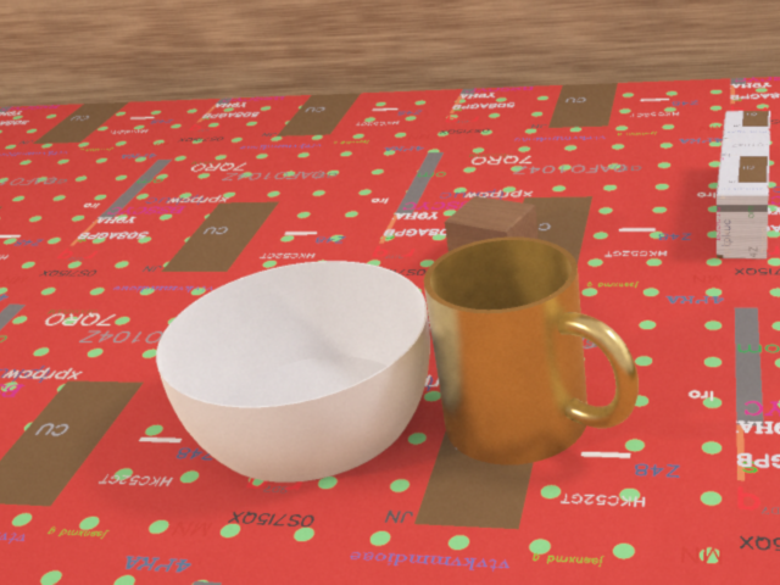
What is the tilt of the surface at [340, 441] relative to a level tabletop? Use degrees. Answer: Approx. 76°.
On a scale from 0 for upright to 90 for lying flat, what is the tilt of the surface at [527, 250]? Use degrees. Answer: Approx. 0°.
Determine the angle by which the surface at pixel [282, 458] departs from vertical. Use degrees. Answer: Approx. 17°.
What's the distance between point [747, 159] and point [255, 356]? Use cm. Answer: Approx. 31.9 centimetres.
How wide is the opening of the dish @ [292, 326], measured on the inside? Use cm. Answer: Approx. 13.0 centimetres.
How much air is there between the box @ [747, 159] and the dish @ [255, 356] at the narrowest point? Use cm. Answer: Approx. 19.5 centimetres.
